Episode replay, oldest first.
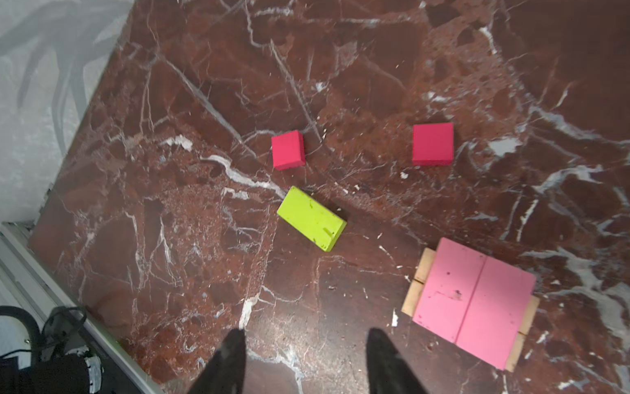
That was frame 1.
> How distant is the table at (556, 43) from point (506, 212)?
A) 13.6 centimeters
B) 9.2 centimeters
A
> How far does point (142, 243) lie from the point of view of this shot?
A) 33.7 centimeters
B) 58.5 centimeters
A
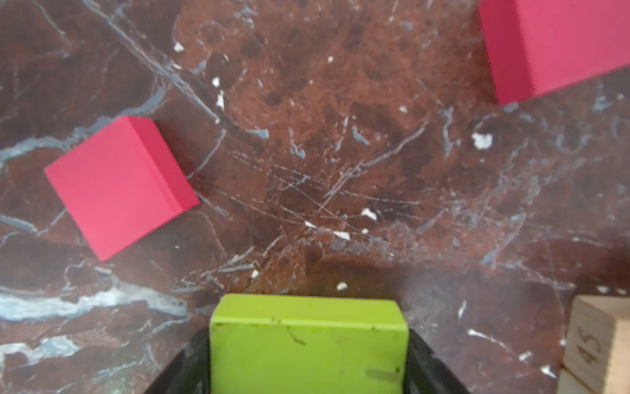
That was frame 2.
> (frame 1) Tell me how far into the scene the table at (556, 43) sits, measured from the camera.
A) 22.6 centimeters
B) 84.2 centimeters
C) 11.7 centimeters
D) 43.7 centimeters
A
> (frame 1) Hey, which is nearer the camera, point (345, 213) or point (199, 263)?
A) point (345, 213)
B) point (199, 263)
A
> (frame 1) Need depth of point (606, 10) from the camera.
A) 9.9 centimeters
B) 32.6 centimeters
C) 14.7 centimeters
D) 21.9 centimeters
D
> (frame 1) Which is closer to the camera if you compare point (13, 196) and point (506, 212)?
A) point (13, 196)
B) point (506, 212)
B
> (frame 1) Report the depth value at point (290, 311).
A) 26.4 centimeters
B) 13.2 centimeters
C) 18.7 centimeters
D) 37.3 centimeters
A
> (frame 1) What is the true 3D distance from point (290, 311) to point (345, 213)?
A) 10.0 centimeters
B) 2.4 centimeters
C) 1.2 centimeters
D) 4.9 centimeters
A
